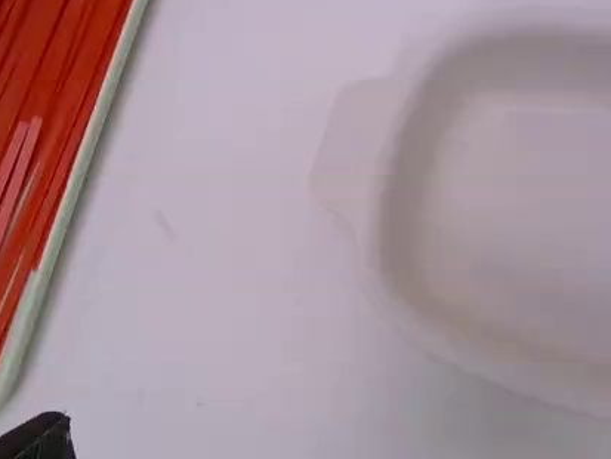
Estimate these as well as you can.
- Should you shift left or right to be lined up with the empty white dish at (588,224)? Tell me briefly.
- Right, that's it.
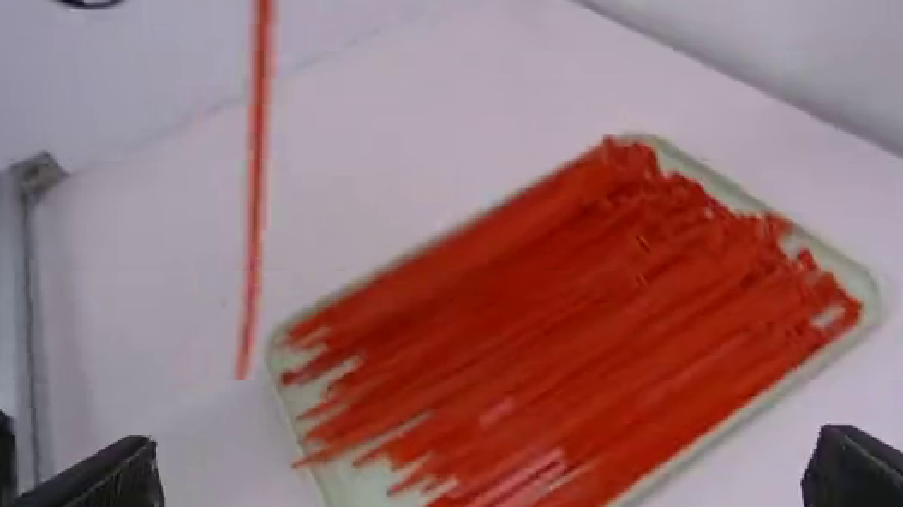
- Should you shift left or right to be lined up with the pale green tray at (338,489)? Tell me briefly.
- Left, that's it.
